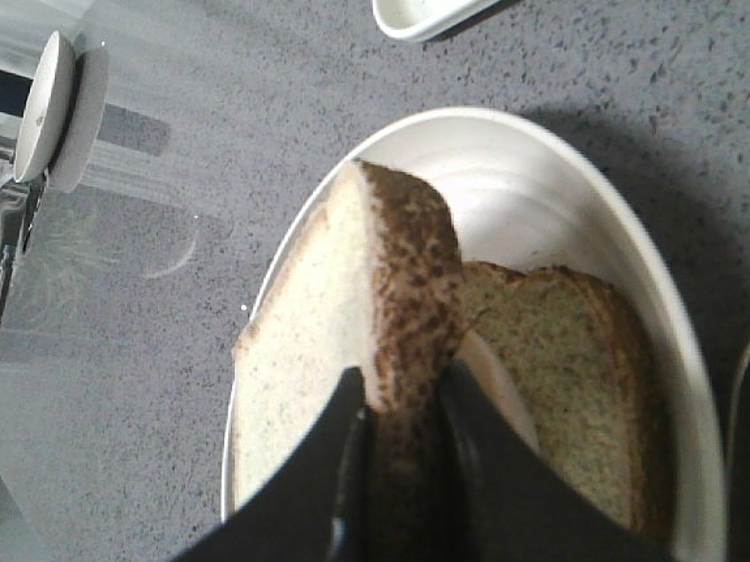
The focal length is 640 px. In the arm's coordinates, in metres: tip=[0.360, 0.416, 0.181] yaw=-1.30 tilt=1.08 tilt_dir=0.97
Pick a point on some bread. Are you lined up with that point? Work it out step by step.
Bread: at (571, 343)
Spot straight below the gripper: (545, 423)
Gap right in the picture ~ 0.009 m
Gap up in the picture ~ 0.016 m
Picture right, in the arm's axes = (cos(yaw), sin(yaw)) = (cos(-1.30), sin(-1.30)) = (0.267, -0.964)
Picture up, in the arm's axes = (-sin(yaw), cos(yaw)) = (0.964, 0.267)
Move = gap right * picture right + gap up * picture up = 0.009 * (0.267, -0.964) + 0.016 * (0.964, 0.267) = (0.018, -0.004) m
Goal = tip + move = (0.360, 0.416) + (0.018, -0.004) = (0.378, 0.412) m
Length of the move = sqrt(0.018**2 + (-0.004)**2) = 0.018 m
Lined up (within 0.02 m)? 0.018 < 0.02, so yes
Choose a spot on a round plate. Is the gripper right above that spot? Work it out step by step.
Round plate: at (530, 205)
Spot straight below the gripper: (545, 423)
Gap right in the picture ~ -0.009 m
Gap up in the picture ~ 0.058 m
Picture right, in the arm's axes = (cos(yaw), sin(yaw)) = (cos(-1.30), sin(-1.30)) = (0.267, -0.964)
Picture up, in the arm's axes = (-sin(yaw), cos(yaw)) = (0.964, 0.267)
Move = gap right * picture right + gap up * picture up = -0.009 * (0.267, -0.964) + 0.058 * (0.964, 0.267) = (0.054, 0.024) m
Goal = tip + move = (0.360, 0.416) + (0.054, 0.024) = (0.414, 0.440) m
Length of the move = sqrt(0.054**2 + 0.024**2) = 0.059 m
Lined up (within 0.02 m)? 0.059 >= 0.02, so no
